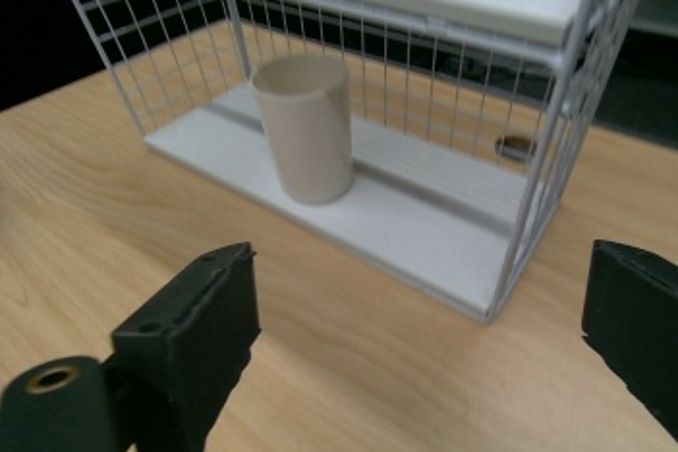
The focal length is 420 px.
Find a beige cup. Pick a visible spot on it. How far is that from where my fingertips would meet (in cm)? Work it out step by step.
Where the fingertips would meet: at (416, 256), depth ≈ 11.2 cm
Beige cup: at (304, 124), depth ≈ 30.0 cm
Ahead = object depth − fingertip depth = 30.0 − 11.2 = 18.8 cm
Right of the fingertips ≈ -6.5 cm
Down from the fingertips ≈ -8.3 cm
Straight-line distance = √(ahead² + right² + down²) = √(18.8² + (-6.5)² + (-8.3)²) = 21.6 cm
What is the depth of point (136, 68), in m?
0.587
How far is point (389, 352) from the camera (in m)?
0.284
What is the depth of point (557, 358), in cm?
28.0
